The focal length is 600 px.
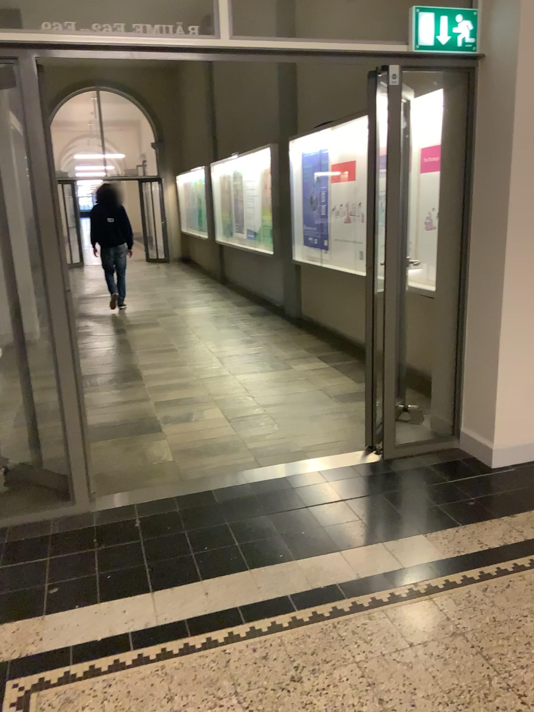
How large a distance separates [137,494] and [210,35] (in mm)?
2254

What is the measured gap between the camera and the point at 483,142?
3074 millimetres

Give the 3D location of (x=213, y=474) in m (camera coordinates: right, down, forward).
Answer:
(-0.30, 0.67, 3.36)

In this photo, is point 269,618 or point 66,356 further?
point 66,356

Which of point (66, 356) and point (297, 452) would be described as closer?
point (66, 356)

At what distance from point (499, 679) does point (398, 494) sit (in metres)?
1.21

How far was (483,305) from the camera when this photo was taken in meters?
3.21

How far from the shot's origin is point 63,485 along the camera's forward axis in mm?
3238

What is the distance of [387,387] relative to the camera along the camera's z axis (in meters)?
3.39

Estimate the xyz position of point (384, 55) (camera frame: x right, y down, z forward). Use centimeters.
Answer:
(58, -149, 294)

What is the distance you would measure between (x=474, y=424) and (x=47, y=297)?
2.39 metres

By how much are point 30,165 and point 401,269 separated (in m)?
1.89

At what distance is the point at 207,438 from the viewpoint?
3881 millimetres

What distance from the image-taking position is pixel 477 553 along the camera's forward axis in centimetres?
253

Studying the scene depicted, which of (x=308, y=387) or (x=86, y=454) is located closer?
(x=86, y=454)

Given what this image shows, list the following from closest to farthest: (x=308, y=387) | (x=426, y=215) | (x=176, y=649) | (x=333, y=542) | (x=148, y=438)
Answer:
(x=176, y=649), (x=333, y=542), (x=426, y=215), (x=148, y=438), (x=308, y=387)

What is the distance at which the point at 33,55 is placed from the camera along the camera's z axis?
2.52 metres

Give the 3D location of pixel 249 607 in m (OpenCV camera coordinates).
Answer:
(-0.07, 0.94, 2.25)

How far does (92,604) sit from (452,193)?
277 cm

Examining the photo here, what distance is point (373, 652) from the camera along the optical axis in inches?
79.3

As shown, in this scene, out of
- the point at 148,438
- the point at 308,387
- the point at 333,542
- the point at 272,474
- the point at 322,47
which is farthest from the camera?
the point at 308,387

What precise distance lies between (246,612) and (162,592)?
0.36 meters

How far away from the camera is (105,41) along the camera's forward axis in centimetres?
255
